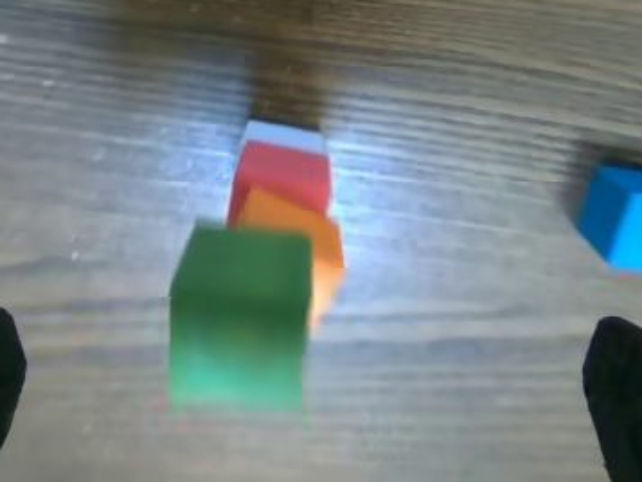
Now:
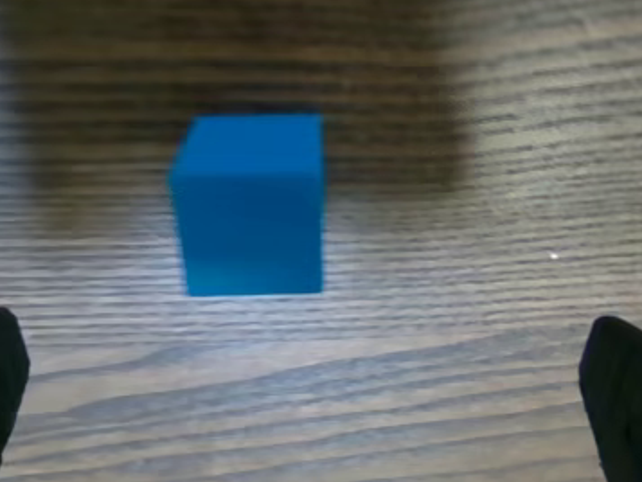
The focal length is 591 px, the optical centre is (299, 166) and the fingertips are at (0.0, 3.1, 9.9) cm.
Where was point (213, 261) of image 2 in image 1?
[640, 249]
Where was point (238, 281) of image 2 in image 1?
out of view
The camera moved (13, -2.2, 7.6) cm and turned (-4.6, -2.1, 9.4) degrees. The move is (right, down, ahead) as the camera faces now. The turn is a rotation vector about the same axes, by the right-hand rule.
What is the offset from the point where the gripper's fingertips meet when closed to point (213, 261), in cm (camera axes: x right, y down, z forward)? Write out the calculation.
In image 1: (640, 249)
Lens distortion: small
Without the rotation = (640, 249) rotated by (4.6, 2.1, -9.4) degrees = (673, 143)
Parallax in x = 673 - 213 = 460 px
Pixels from centre = 673 - 299 = 374 px
Depth = (focal length × move right - pixels from centre × move ahead) / parallax = (591 × 13 - 374 × 7.6) / 460 = (7683 - 2842.4) / 460 = 4840.6 / 460 = 10.5 cm
Right of the camera = (x - centre x) × depth / focal length = (213 - 299) × 10.5 / 591 = -1.5 cm
Down from the camera = (y - centre y) × depth / focal length = (261 - 166) × 10.5 / 591 = 1.7 cm
From the fingertips = (right, down, depth) - fingertips = (-1.5, 1.7, 10.5) - (0.0, 3.1, 9.9) = (-1.5, -1.4, 0.6) cm
Is that point where the fingertips would close? maybe
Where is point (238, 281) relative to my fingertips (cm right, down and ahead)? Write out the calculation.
In image 1: out of view, so can't triangulate
Depth by eye ≈ 10.6 cm
Right of the camera = (x - centre x) × depth / focal length = (238 - 299) × 10.6 / 591 = -1.1 cm
Down from the camera = (y - centre y) × depth / focal length = (281 - 166) × 10.6 / 591 = 2.1 cm
From the fingertips = (right, down, depth) - fingertips = (-1.1, 2.1, 10.6) - (0.0, 3.1, 9.9) = (-1.1, -1.0, 0.7) cm
Is that point where the fingertips would close? maybe
